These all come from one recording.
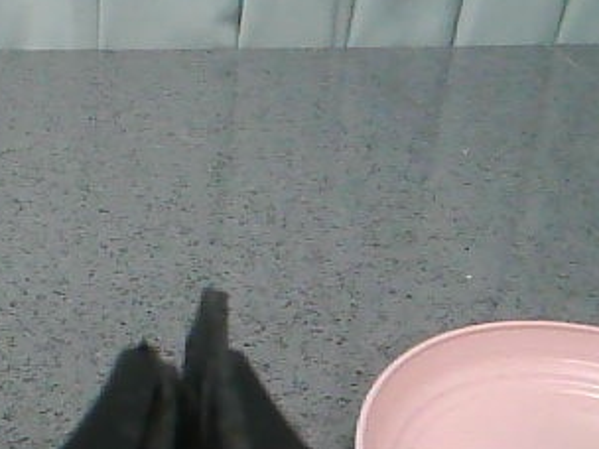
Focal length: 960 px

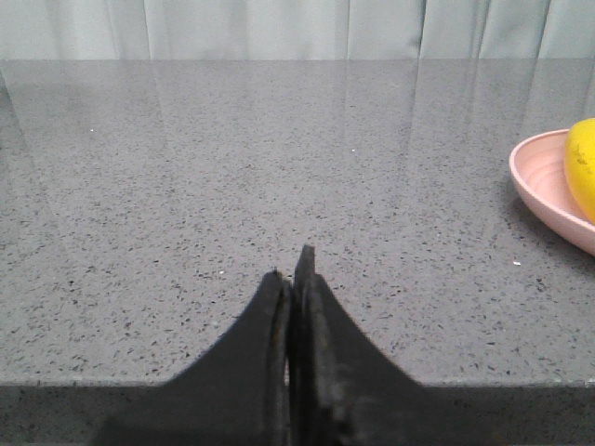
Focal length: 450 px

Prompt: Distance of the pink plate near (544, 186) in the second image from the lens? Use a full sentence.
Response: The picture puts the pink plate near (544, 186) in the second image at a depth of 0.316 m.

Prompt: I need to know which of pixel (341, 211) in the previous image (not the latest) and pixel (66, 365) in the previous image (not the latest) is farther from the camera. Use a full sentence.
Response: Looking at pixel (341, 211) in the previous image (not the latest) and pixel (66, 365) in the previous image (not the latest), the one further back is pixel (341, 211) in the previous image (not the latest).

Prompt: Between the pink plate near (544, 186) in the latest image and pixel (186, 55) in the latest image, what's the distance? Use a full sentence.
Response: The real-world distance between the pink plate near (544, 186) in the latest image and pixel (186, 55) in the latest image is approximately 0.592 m.

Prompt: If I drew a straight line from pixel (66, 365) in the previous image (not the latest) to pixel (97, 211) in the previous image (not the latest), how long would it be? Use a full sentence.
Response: Going straight from pixel (66, 365) in the previous image (not the latest) to pixel (97, 211) in the previous image (not the latest) covers 0.139 m.

